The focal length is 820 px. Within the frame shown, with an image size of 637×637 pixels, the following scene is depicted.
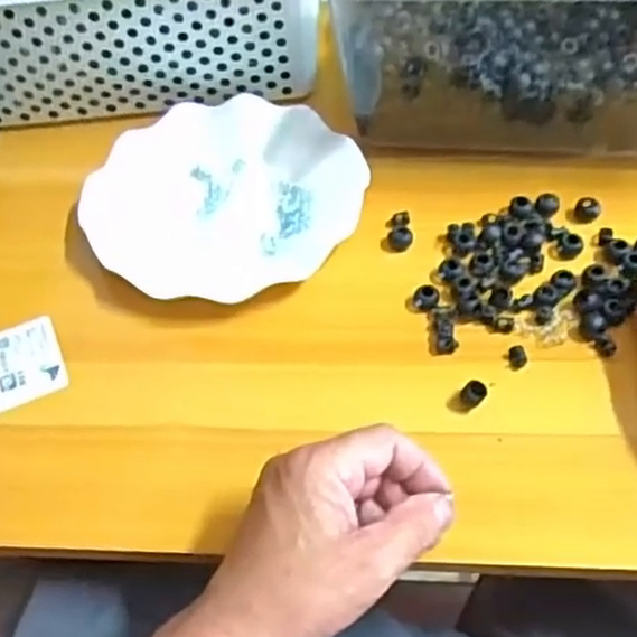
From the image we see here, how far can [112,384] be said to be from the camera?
1.622 ft

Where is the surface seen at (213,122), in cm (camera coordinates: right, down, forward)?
(-7.8, -14.4, 60.6)

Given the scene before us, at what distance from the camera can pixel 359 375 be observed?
1.604 feet

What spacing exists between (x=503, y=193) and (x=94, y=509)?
336mm

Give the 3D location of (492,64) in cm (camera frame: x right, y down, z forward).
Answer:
(11.0, -16.2, 53.1)

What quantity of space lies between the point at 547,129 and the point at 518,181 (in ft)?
0.16

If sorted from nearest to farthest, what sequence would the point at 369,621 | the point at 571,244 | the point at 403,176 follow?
the point at 369,621
the point at 571,244
the point at 403,176

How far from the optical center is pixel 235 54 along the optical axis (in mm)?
590

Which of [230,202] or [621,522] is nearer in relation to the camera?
[621,522]

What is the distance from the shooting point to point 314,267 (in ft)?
1.74

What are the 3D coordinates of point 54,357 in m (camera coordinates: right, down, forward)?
(-0.165, 0.025, 0.506)

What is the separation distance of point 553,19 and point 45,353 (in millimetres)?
456

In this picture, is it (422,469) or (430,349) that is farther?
(430,349)

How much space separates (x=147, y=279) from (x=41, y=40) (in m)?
0.20

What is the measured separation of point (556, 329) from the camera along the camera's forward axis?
0.49 metres

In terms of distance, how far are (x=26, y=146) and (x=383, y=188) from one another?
27.0cm

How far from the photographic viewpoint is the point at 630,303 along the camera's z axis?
48.8cm

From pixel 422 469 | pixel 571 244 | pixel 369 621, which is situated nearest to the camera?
pixel 422 469

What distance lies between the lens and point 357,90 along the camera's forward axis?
1.802 ft

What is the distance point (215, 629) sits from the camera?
33.4 cm

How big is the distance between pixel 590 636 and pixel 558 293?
19.9 centimetres

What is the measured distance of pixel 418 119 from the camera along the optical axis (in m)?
0.59

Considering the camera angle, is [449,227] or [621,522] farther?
[449,227]
